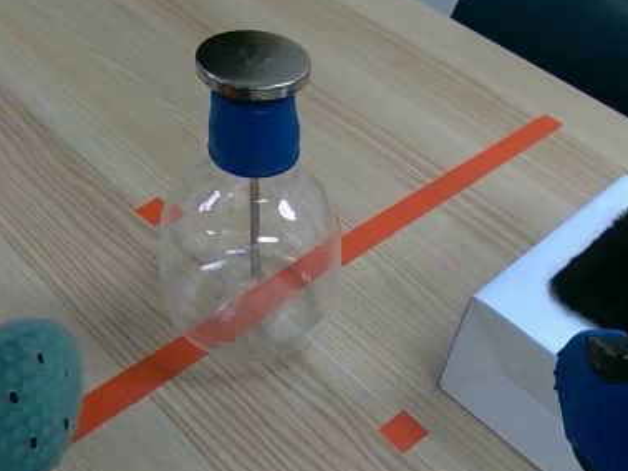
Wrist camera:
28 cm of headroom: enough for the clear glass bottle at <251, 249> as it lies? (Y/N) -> Y.
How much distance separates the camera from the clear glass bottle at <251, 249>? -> 29.5 cm.
